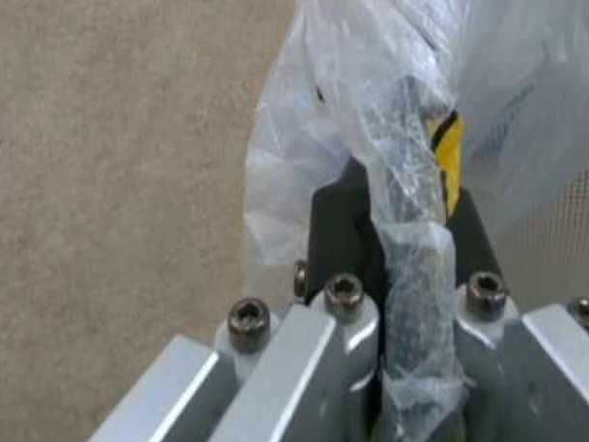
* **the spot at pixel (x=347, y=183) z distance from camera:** 12.1 cm
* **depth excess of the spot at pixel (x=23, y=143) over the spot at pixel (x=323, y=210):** 33.1 cm
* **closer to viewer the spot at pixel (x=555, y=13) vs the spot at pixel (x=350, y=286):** the spot at pixel (x=350, y=286)
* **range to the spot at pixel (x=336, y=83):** 10.6 cm
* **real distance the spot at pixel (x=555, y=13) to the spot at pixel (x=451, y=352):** 9.6 cm
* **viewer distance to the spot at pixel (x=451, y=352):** 9.1 cm
